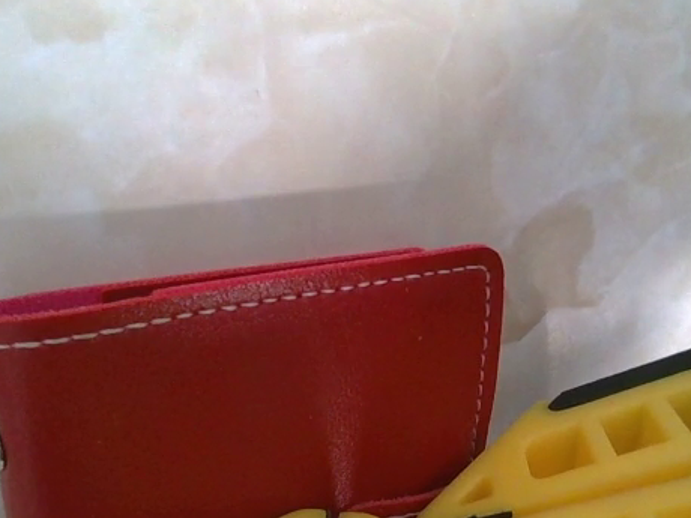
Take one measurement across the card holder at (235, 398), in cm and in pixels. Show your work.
Actual size ≈ 7.7 cm
Edge pixels: (2, 491), (495, 384)
Apparent size = √((495 − 2)² + (491 − 384)²) = 504 px
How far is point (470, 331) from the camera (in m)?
0.097
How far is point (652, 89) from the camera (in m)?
0.130
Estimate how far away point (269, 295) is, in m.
0.077
